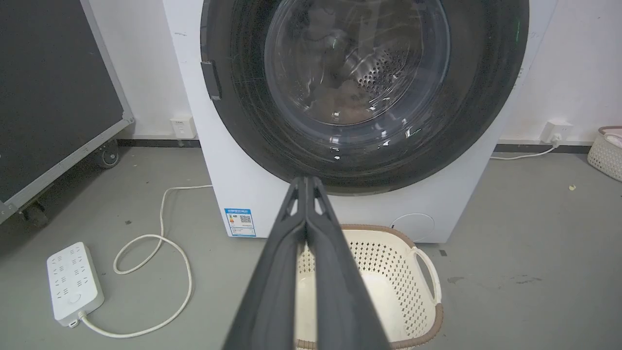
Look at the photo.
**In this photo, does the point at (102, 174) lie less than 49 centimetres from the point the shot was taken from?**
Nope.

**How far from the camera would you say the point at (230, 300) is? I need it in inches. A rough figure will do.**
22 inches or so.

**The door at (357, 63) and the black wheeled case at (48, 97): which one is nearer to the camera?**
Pretty sure it's the door.

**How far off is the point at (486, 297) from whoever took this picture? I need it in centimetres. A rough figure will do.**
56 centimetres.

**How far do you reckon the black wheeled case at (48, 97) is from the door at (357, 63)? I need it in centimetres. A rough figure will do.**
Straight line: 98 centimetres.

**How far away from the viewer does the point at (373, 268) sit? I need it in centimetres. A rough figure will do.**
Approximately 60 centimetres.

